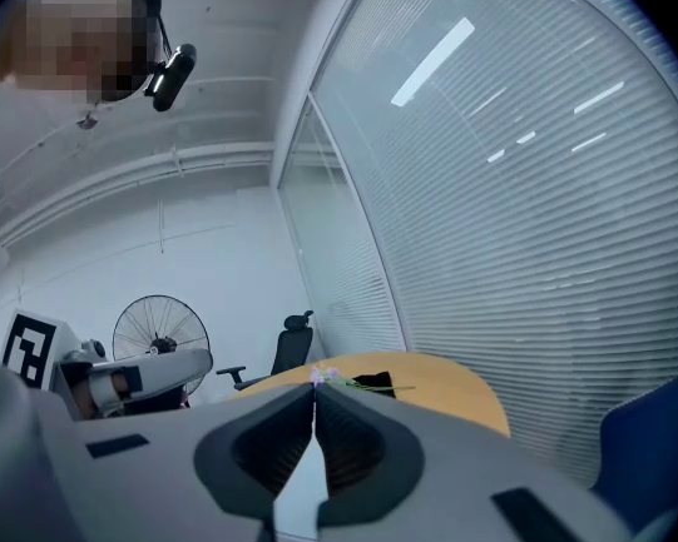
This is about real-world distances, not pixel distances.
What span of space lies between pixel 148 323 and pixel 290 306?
124.3cm

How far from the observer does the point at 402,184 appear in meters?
0.69

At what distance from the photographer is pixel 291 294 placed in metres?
1.85

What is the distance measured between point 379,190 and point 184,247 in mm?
1934

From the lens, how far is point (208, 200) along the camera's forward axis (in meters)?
1.84

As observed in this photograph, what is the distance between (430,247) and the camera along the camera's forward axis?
0.65 metres

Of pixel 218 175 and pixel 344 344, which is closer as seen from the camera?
pixel 344 344

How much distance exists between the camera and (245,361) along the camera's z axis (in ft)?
5.00

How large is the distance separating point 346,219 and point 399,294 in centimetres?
50.5

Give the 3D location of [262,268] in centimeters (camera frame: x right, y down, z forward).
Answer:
(-78.1, -3.4, 183.5)

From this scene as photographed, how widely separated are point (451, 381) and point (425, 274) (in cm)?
37.9

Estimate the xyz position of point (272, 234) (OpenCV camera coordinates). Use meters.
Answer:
(-0.724, -0.410, 1.986)

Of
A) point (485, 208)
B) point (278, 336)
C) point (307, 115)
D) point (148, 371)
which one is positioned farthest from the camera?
point (278, 336)

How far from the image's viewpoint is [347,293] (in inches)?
46.80

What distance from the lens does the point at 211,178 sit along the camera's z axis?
1930 mm

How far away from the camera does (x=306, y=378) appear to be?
0.76 meters

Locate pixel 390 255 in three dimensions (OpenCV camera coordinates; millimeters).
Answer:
(227, -67, 829)

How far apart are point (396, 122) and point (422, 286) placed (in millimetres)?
642

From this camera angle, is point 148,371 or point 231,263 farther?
point 231,263

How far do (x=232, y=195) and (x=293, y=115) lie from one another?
1200 mm

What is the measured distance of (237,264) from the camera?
1.76 m

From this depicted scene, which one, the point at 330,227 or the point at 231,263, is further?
the point at 231,263

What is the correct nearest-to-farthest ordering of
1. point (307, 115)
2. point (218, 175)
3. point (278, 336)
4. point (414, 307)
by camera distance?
point (414, 307), point (307, 115), point (278, 336), point (218, 175)
